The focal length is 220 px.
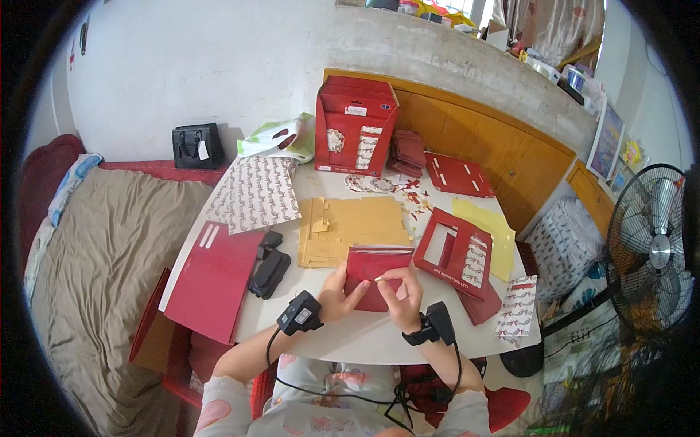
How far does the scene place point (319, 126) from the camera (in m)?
0.536

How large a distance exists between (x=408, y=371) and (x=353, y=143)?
68.1 centimetres

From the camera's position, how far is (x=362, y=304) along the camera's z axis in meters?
0.338

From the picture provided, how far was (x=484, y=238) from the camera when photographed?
0.543 m

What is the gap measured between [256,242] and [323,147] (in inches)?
12.28

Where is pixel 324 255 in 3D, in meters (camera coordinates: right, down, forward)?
(-0.073, 0.074, 0.468)

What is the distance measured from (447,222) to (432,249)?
0.387 ft

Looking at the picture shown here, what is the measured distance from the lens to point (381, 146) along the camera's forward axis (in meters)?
0.581

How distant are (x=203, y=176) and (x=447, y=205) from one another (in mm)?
952

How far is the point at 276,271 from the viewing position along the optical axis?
1.380ft

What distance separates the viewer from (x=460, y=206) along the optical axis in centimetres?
64.4

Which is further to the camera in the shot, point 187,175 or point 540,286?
point 540,286

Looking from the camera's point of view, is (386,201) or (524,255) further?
(524,255)

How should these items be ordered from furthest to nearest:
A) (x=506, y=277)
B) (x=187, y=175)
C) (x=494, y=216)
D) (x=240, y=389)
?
(x=187, y=175) → (x=494, y=216) → (x=506, y=277) → (x=240, y=389)

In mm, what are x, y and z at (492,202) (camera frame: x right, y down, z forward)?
(471, -64, 682)

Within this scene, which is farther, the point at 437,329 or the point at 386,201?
the point at 386,201

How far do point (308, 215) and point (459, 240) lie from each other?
376 millimetres

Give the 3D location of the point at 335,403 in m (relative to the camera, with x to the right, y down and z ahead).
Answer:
(-0.051, 0.412, 0.378)

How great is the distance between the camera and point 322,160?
24.70 inches

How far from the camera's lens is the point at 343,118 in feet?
1.722

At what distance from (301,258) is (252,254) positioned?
0.359 feet

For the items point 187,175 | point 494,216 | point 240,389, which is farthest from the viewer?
point 187,175

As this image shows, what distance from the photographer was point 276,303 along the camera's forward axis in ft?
1.298
